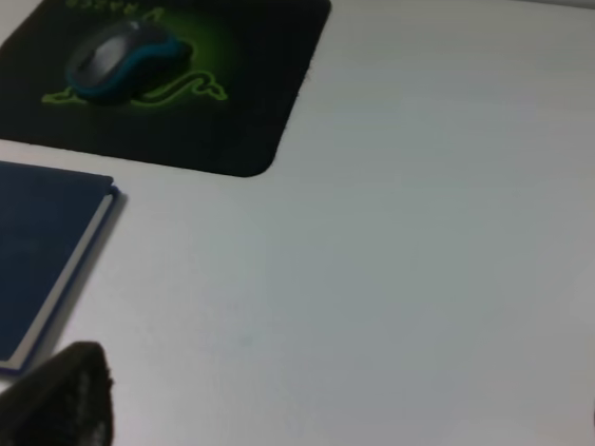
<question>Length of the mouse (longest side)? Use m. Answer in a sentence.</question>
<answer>Physically, the mouse is about 0.092 metres in length.</answer>
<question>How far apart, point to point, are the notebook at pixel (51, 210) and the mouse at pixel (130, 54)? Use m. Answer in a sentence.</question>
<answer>The straight-line distance between the notebook at pixel (51, 210) and the mouse at pixel (130, 54) is 0.146 metres.</answer>
